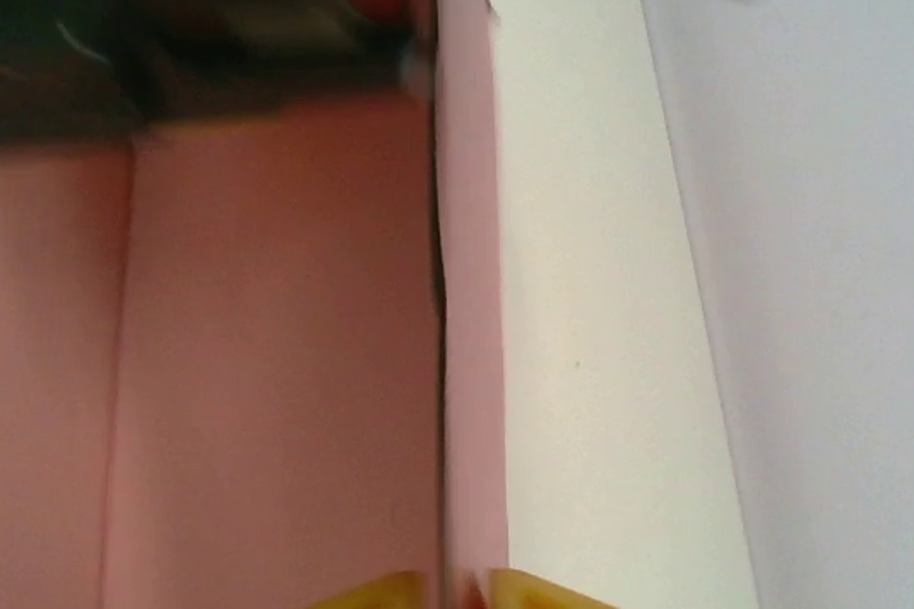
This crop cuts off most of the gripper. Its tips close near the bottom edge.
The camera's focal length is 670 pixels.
Input: quick check: the paper box at pixel (261,380) left or right of the tool tip
Output: Left
Input: How much does the wrist need to advance for the fingertips to be even with the paper box at pixel (261,380)? (Unit: meters)
Output: 0.086 m
